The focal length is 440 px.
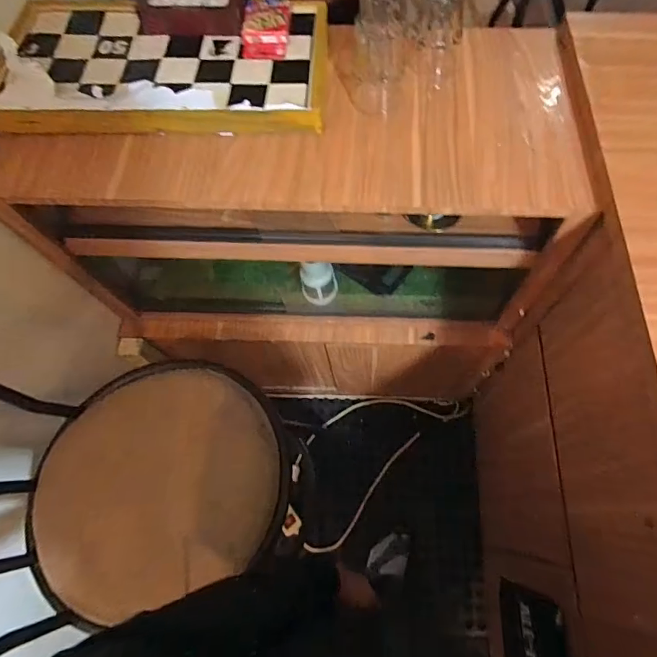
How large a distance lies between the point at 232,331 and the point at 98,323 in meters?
0.274

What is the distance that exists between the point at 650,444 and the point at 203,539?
1.962 feet

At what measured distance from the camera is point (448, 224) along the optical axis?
78.1cm

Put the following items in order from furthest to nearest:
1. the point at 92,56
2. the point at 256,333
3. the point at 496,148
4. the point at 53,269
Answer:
1. the point at 256,333
2. the point at 53,269
3. the point at 92,56
4. the point at 496,148

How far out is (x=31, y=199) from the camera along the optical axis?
686 mm

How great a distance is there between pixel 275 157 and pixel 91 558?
630 mm

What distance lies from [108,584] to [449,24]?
0.949 meters

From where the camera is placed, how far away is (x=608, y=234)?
0.566 m

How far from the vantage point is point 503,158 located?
62.6 cm

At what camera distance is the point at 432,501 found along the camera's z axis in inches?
53.12

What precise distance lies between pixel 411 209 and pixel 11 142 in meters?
0.578

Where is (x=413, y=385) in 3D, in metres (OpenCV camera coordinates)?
(0.285, 0.178, 1.433)

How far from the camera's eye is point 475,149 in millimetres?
639

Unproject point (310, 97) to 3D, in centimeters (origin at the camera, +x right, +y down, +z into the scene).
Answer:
(-2.4, -34.6, 64.2)

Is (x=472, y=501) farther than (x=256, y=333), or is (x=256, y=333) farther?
(x=472, y=501)

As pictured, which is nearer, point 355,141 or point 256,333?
point 355,141

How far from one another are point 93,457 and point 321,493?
0.851 m

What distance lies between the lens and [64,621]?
0.684 metres

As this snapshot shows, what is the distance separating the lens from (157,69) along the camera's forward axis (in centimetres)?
68.6

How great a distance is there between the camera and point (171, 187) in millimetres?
680

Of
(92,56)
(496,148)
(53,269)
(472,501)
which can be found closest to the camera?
(496,148)

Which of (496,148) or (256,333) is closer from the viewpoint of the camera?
(496,148)

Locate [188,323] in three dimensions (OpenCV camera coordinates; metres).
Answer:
(-0.326, -0.018, 1.105)
